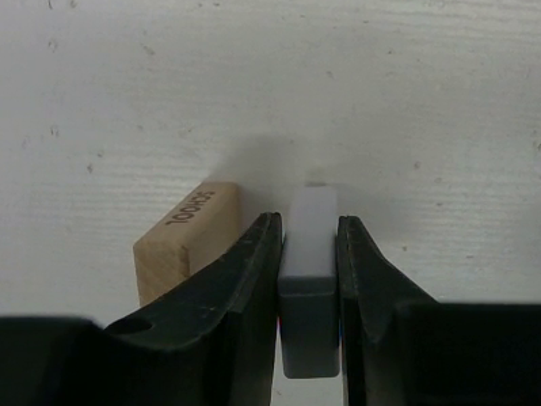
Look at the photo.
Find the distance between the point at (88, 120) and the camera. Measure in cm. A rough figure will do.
~20 cm
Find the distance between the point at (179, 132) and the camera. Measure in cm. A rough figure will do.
~20 cm
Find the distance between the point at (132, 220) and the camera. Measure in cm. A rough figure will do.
~21 cm
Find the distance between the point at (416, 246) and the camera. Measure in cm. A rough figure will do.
~20 cm
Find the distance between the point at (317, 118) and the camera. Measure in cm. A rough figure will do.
~19 cm
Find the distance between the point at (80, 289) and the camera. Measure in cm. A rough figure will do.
~22 cm
